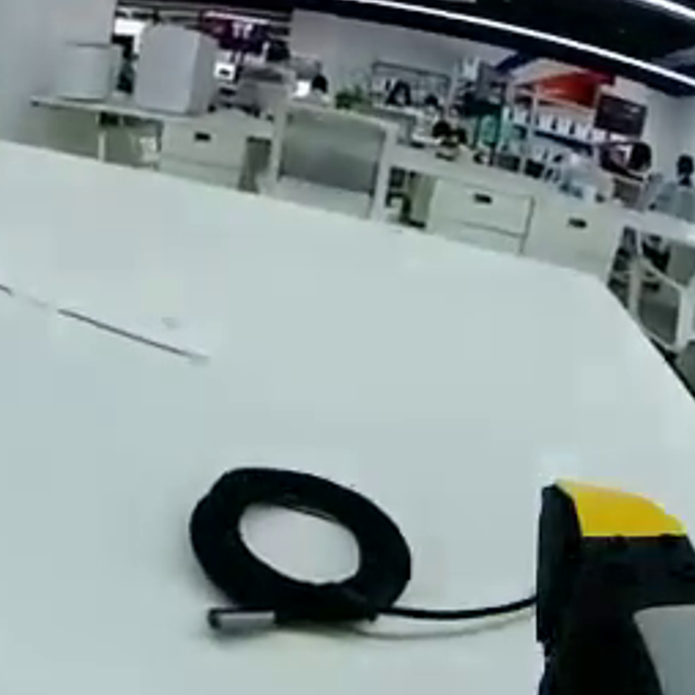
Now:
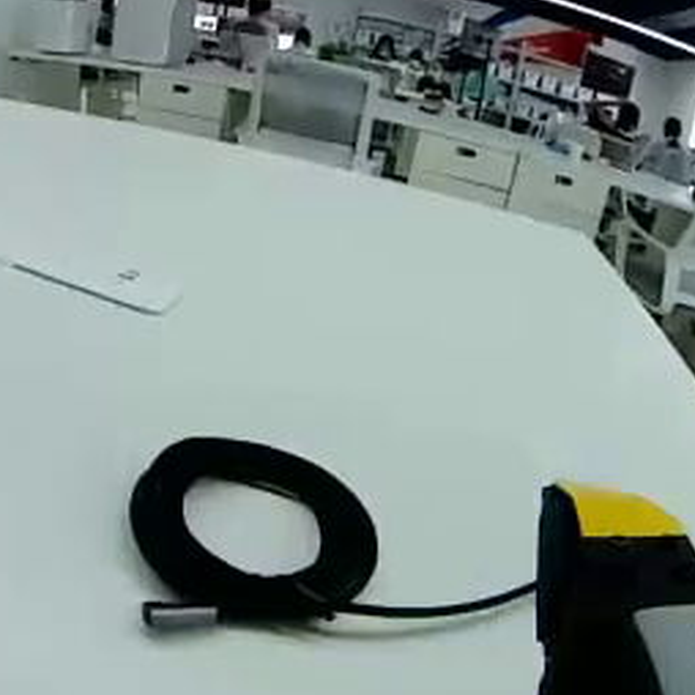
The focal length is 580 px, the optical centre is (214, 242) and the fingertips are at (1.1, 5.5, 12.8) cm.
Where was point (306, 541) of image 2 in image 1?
[347, 555]
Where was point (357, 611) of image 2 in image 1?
[396, 613]
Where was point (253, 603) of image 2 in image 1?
[304, 608]
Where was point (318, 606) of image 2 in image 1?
[364, 608]
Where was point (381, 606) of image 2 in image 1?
[418, 609]
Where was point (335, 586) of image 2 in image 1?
[375, 594]
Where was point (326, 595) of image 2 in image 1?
[370, 599]
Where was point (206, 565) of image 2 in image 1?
[263, 575]
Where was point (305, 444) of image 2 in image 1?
[340, 472]
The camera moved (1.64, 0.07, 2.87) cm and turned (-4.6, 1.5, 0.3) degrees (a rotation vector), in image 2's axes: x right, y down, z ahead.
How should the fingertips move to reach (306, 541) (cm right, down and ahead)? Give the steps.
Same point in image 1: (347, 555)
Lens distortion: too large to triangulate
Estimated depth ≈ 21.0 cm
Right of the camera ≈ 3.7 cm
Down from the camera ≈ 12.1 cm
From the fingertips = (right, down, depth) - fingertips = (3.7, 12.1, 21.0) - (1.1, 5.5, 12.8) = (2.6, 6.6, 8.2) cm
Would the fingertips close on that exact spot? no
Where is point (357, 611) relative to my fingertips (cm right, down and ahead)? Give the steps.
Same point in image 1: (396, 613)
Lens distortion: too large to triangulate
Estimated depth ≈ 16.6 cm
Right of the camera ≈ 4.9 cm
Down from the camera ≈ 12.8 cm
From the fingertips = (right, down, depth) - fingertips = (4.9, 12.8, 16.6) - (1.1, 5.5, 12.8) = (3.8, 7.3, 3.8) cm
Would the fingertips close on that exact spot? no
